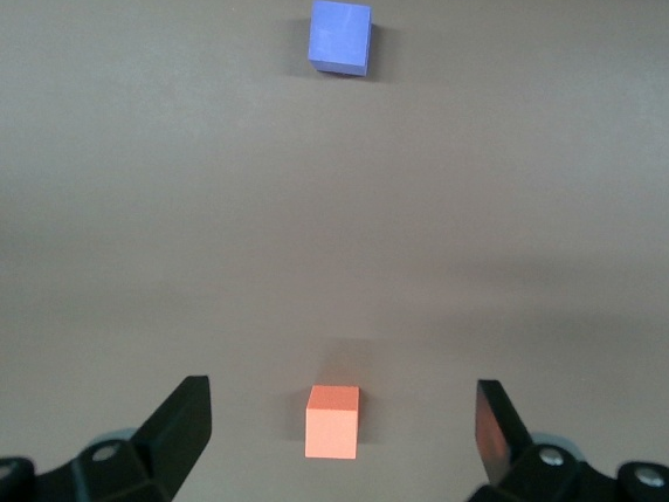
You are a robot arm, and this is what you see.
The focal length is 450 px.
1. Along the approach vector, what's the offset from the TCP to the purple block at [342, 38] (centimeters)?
32.6 centimeters along the approach axis.
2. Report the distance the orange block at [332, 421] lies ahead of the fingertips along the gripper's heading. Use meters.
0.347 meters in the pointing direction.
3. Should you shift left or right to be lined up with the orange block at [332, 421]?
Hmm, left.
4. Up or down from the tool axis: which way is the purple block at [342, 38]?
In the tool frame, pointing straight at the purple block at [342, 38] requires the gripper to move up.
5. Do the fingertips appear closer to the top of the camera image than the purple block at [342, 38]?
No.
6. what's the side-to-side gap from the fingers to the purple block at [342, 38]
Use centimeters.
It's 2.2 centimeters to the left.
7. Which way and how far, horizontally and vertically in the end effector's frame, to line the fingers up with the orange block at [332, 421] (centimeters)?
It's 3.8 centimeters to the left and 21.7 centimeters down in the gripper's frame.
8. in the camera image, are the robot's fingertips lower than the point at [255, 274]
Yes.
